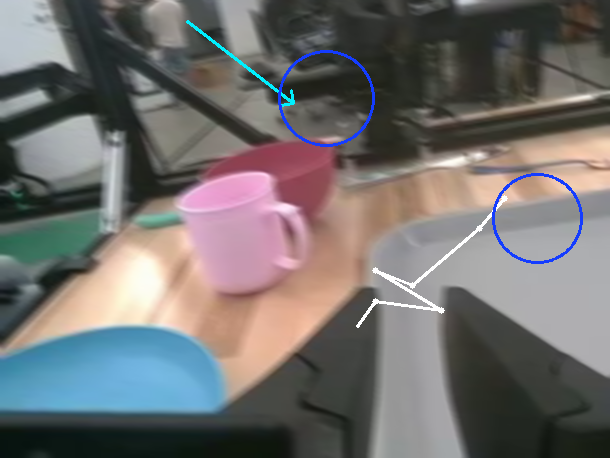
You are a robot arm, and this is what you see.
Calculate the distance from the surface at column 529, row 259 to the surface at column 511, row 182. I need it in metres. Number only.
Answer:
0.180
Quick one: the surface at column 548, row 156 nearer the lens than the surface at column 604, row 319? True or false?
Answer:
False
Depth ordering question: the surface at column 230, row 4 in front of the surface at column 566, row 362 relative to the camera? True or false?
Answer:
False
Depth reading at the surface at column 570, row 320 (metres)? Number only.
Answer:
0.341
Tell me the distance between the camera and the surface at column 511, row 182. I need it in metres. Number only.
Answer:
0.574
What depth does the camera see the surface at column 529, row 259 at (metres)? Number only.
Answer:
0.420
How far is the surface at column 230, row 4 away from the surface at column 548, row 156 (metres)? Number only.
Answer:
4.345
